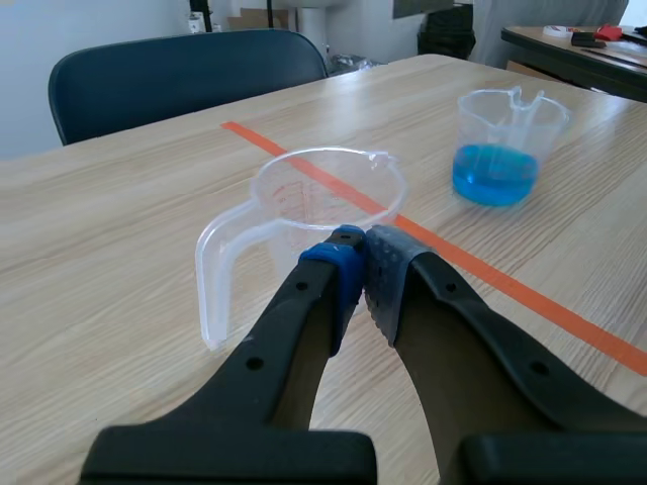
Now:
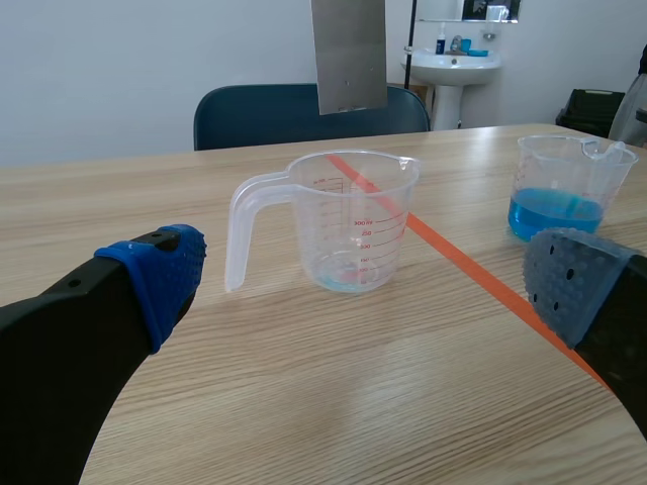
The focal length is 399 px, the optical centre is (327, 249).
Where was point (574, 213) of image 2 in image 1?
[517, 172]
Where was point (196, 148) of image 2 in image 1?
[65, 140]
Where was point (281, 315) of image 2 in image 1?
hidden
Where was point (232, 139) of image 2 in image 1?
[107, 120]
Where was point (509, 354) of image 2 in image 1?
hidden
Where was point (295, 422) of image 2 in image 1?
out of view
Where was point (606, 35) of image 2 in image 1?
out of view
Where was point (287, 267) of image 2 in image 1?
[261, 292]
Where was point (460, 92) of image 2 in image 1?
[324, 13]
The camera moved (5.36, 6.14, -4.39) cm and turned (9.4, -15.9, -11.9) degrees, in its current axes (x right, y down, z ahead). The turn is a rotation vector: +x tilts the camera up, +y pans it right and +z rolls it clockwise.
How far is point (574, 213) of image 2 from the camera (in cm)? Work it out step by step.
Same point in image 1: (517, 172)
Lens distortion: small
Corrected for the turn = (517, 172) rotated by (-9.4, 15.9, 11.9) degrees = (682, 291)
Parallax in x = 682 - 574 = 108 px
Pixels from centre = 682 - 327 = 355 px
Depth = (focal length × move right - pixels from centre × move ahead) / parallax = (399 × 5.36 - 355 × (-4.39)) / 108 = (2138.64 - (-1558.45)) / 108 = 3697.09 / 108 = 34.2 cm
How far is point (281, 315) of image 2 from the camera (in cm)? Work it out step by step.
Same point in image 1: hidden, so can't triangulate
Estimated depth ≈ 27.3 cm
